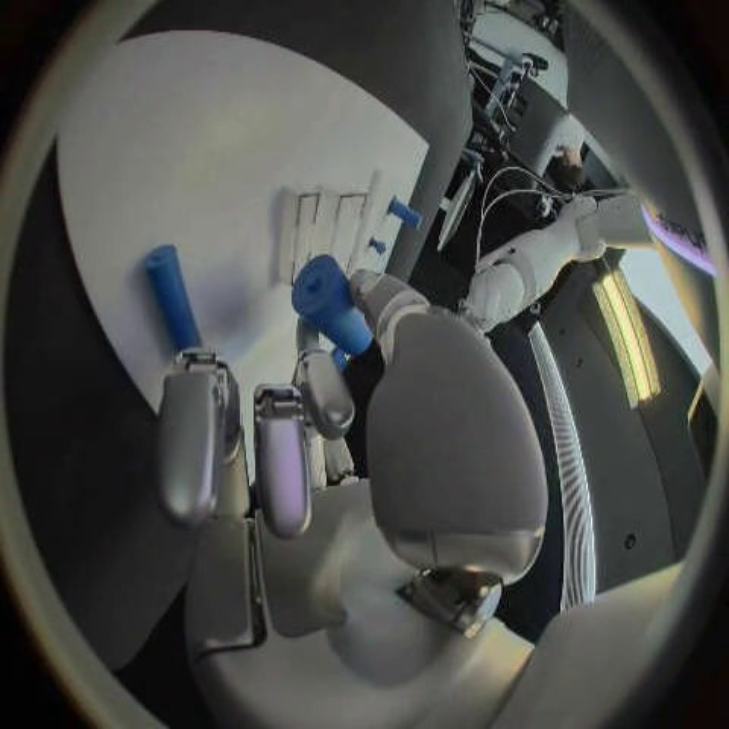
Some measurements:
Is the distance from the camera to point x=261, y=312 smaller than the distance from the camera to point x=265, y=152?
Answer:
No
Depth of point x=189, y=257 from the viewer? No need to be exact.
Answer:
0.07 m
Point x=284, y=325 is it farther from camera than point x=192, y=281?
Answer:
Yes
Measure the straight-line distance from point x=195, y=328 to point x=362, y=184. No need to be exact.
Answer:
0.17 m
distance from camera to point x=195, y=328? No need to be exact.
Answer:
0.08 m
How far from the camera would you say point x=362, y=184 is? No need to be exact.
Answer:
0.16 m
Q: distance between point x=189, y=257 and point x=265, y=152? No need to be exact.
Answer:
0.06 m
